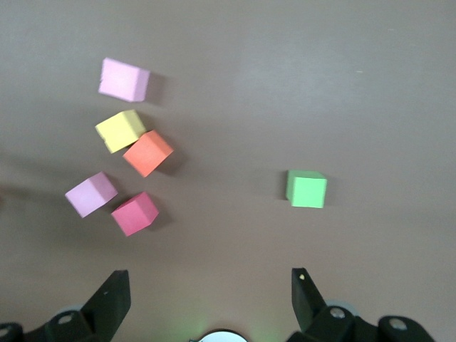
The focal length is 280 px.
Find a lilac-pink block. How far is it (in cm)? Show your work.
Pixel: (95, 192)
Edge pixels: (83, 182), (100, 207)
Apparent size = √((100 − 83)² + (207 − 182)²) = 30 px
Physical size ≈ 5.8 cm
Depth = focal length × physical size ÷ apparent size = 280 × 5.8 ÷ 30 = 54.1 cm
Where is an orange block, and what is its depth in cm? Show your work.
Pixel: (151, 149)
Edge pixels: (133, 167), (161, 139)
Apparent size = √((161 − 133)² + (167 − 139)²) = 40 px
Physical size ≈ 7.8 cm
Depth = focal length × physical size ÷ apparent size = 280 × 7.8 ÷ 40 = 54.6 cm
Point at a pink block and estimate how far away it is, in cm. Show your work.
Pixel: (138, 211)
Edge pixels: (119, 225), (153, 203)
Apparent size = √((153 − 119)² + (225 − 203)²) = 40 px
Physical size ≈ 8.1 cm
Depth = focal length × physical size ÷ apparent size = 280 × 8.1 ÷ 40 = 56.7 cm
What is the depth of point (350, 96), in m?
0.536
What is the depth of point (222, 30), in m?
0.515
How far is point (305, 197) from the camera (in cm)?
53.4
